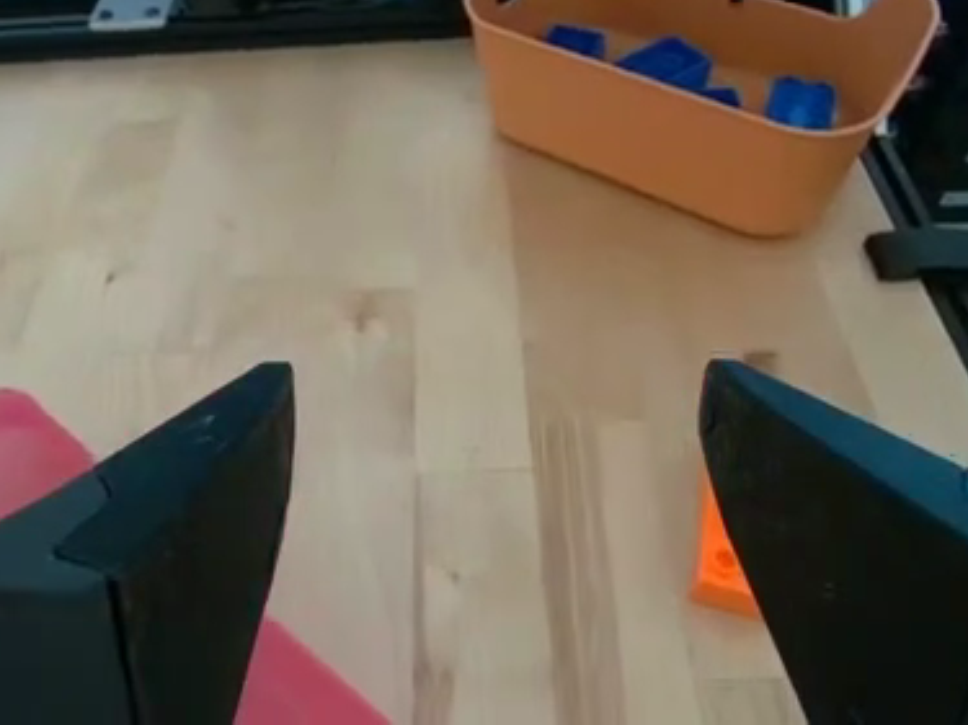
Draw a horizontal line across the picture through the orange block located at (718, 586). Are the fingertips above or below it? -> Above.
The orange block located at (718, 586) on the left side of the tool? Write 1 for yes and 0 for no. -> 0
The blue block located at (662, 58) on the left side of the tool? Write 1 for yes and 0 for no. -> 0
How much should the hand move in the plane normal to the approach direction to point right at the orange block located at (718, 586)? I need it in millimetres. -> Right: 90 mm / down: 141 mm.
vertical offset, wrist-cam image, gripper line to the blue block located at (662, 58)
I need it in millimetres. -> Up: 7 mm.
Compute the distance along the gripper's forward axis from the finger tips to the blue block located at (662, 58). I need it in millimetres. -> About 384 mm.
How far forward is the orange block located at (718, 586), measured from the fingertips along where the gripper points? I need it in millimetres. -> About 130 mm.
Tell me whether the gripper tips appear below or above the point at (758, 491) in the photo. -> Above.
